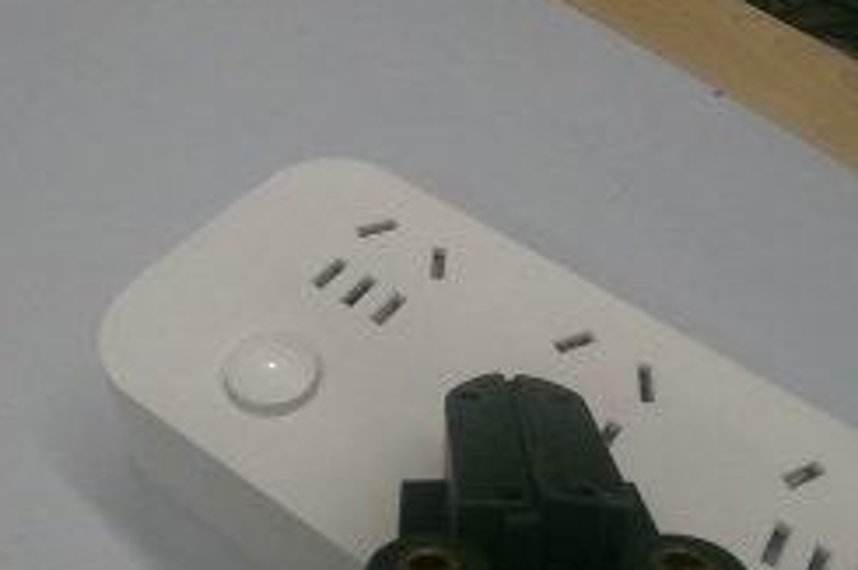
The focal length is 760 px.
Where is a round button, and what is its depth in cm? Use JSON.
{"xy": [271, 368], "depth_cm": 11.7}
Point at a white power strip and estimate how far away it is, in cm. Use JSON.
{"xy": [383, 326], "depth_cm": 12.5}
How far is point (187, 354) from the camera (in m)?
0.12
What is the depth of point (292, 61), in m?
0.22
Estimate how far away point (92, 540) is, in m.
0.13
